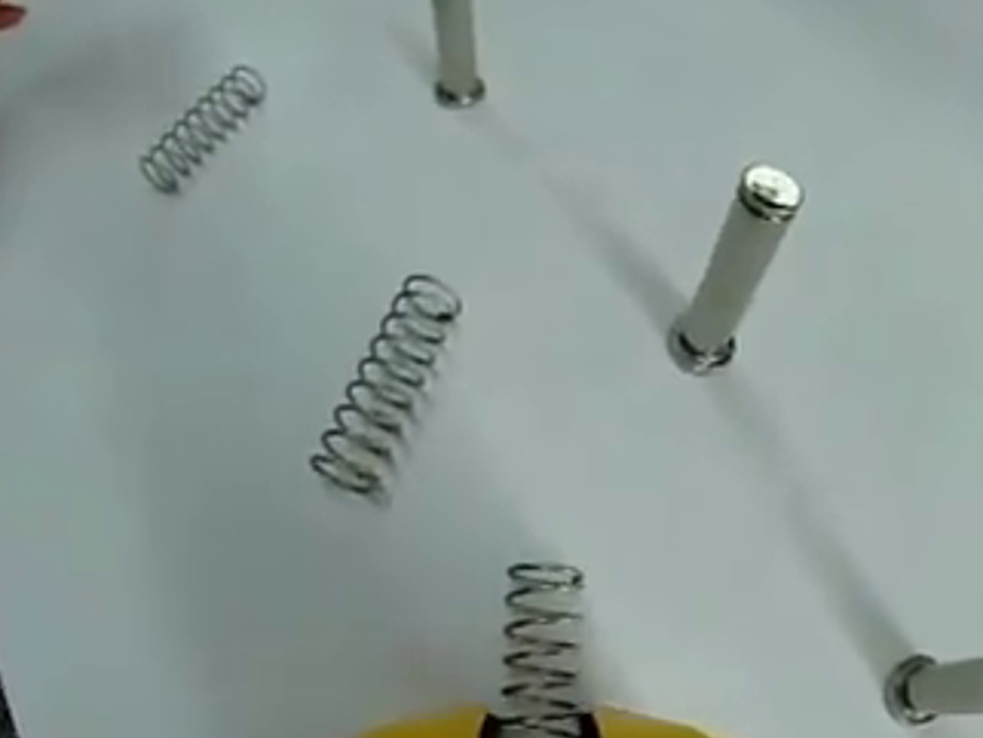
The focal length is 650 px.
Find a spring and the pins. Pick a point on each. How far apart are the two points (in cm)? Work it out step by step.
Spring: pixel (540, 684), depth ≈ 12.5 cm
Pins: pixel (736, 267), depth ≈ 11.7 cm
Gap across the image ≈ 9.1 cm
Depth gap = 12.5 − 11.7 = 0.8 cm
Total distance = √(gap across the image² + depth gap²) = √(9.1² + 0.8²) = 9.1 cm
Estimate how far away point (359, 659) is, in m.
0.13
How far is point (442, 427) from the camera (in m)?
0.15
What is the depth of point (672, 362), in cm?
15.2
